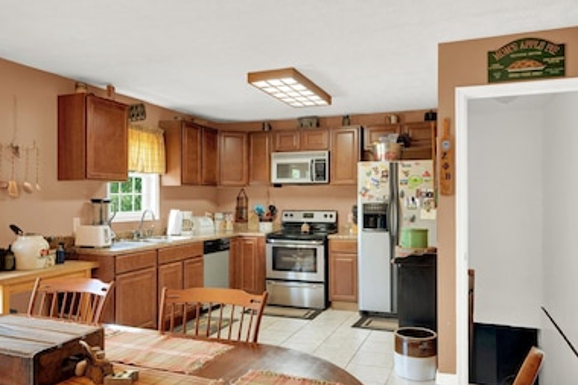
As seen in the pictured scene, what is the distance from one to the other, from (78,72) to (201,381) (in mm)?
3343

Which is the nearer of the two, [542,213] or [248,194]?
[542,213]

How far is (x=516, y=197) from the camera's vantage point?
519cm

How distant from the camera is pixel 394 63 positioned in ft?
12.8

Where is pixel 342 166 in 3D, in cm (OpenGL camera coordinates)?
(64, 31, -606)

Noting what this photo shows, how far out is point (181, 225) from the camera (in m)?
5.63

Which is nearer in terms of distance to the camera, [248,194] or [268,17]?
[268,17]

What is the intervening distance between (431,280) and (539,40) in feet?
6.46

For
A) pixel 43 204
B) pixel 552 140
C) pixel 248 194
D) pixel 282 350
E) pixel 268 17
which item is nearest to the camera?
pixel 282 350

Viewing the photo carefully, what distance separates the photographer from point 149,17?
281 centimetres

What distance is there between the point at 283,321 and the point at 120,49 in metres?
3.18

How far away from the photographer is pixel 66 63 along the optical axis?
3.69 m

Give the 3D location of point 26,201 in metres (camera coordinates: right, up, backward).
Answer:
(-2.09, -0.07, -3.76)

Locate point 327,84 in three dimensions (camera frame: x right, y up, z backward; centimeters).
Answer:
(34, 98, -452)

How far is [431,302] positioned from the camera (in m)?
4.17

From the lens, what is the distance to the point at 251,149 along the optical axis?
21.2 feet

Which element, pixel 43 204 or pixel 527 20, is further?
pixel 43 204

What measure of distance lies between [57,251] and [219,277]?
224cm

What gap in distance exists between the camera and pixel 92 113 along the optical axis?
4049 mm

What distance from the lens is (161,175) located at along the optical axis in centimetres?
562

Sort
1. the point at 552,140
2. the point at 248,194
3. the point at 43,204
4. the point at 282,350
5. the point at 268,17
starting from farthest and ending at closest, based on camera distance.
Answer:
1. the point at 248,194
2. the point at 552,140
3. the point at 43,204
4. the point at 268,17
5. the point at 282,350

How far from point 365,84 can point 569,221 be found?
201cm

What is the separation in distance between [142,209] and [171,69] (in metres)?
2.07
